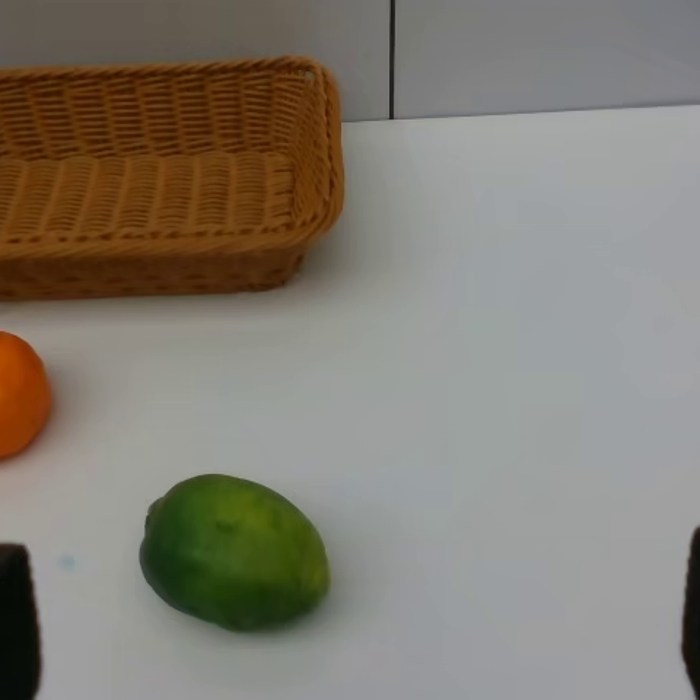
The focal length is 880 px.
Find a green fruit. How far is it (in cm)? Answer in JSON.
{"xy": [235, 551], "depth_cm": 36.1}
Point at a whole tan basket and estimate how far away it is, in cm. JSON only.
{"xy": [105, 175], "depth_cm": 63.5}
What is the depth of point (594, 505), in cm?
43.9
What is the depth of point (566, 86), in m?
0.67
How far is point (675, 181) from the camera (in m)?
0.62
